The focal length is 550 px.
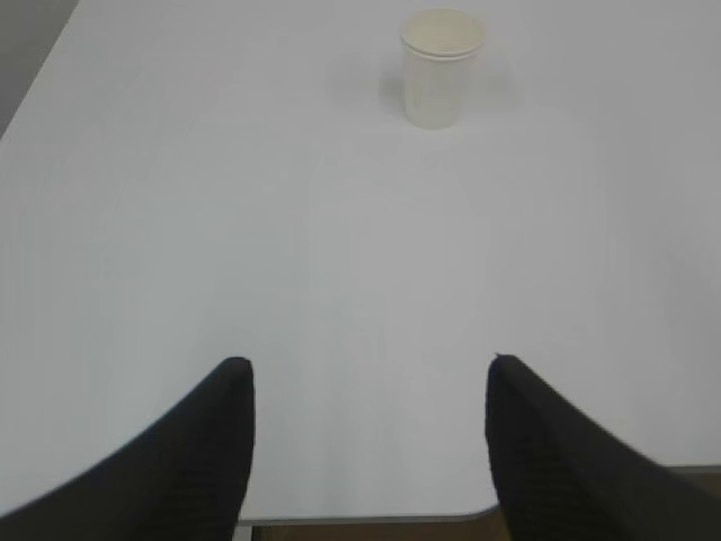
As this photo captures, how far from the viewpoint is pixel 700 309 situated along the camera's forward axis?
402 mm

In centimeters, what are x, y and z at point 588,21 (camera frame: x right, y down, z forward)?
(25.7, -25.9, 63.1)

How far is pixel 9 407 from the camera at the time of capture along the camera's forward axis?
35.6cm

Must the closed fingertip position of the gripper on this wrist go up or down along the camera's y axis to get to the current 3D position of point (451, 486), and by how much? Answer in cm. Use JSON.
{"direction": "down", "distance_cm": 10.5}

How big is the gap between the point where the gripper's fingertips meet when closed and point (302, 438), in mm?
241

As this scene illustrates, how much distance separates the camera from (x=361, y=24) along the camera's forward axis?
630 mm

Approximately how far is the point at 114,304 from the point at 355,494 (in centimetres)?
21.8

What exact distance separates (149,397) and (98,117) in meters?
0.301

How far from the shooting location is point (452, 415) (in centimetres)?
35.3

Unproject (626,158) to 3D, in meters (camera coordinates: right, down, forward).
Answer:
(0.238, -0.084, 0.499)

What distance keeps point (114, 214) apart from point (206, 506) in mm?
413

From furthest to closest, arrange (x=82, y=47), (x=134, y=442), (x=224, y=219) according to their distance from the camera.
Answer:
(x=82, y=47) → (x=224, y=219) → (x=134, y=442)

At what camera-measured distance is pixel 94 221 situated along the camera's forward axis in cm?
45.2

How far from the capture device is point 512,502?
10.4cm

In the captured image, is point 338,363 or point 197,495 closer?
point 197,495

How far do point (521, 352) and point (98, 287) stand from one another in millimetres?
308

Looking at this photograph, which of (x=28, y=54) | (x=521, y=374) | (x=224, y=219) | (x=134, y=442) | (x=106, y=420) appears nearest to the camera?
(x=134, y=442)

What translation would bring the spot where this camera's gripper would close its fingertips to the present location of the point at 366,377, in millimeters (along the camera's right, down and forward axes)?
(2, 51, 248)

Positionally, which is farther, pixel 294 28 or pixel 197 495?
pixel 294 28

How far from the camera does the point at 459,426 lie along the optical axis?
34.9 centimetres

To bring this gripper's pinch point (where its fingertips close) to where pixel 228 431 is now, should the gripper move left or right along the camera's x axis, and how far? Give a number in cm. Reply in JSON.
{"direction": "left", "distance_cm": 2.6}

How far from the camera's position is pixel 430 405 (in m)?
0.357

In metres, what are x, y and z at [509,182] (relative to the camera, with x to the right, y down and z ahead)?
(0.129, -0.061, 0.482)

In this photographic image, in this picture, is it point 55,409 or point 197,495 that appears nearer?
point 197,495

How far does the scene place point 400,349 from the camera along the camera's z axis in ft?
1.251

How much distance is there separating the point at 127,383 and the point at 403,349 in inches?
7.24

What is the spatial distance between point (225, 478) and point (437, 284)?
0.326m
